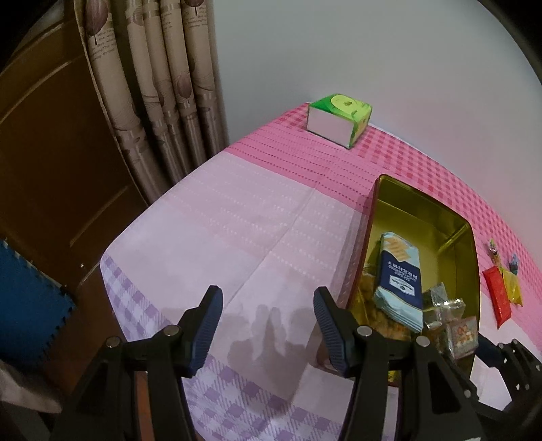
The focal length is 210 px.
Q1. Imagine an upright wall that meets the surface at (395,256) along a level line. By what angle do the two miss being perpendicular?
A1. 19 deg

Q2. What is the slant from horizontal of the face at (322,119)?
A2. 89 deg

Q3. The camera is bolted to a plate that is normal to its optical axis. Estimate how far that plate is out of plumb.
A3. 54 deg

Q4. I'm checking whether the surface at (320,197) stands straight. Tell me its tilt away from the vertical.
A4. 90 deg

